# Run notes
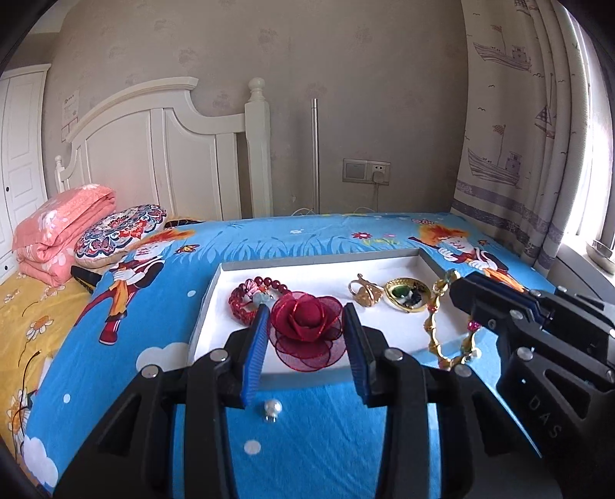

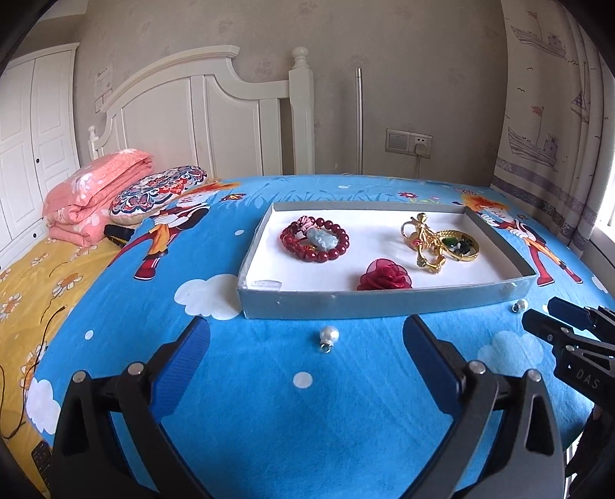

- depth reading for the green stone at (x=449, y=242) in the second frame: 10.1 inches
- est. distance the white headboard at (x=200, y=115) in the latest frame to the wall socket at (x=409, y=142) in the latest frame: 33.2 inches
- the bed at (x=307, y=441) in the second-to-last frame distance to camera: 5.2 inches
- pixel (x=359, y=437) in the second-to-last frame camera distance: 5.3 inches
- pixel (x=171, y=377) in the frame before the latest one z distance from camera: 2.7 inches
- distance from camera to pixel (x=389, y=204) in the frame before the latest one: 33.8 inches
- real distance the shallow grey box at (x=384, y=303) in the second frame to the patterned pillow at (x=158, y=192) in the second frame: 26.5 inches
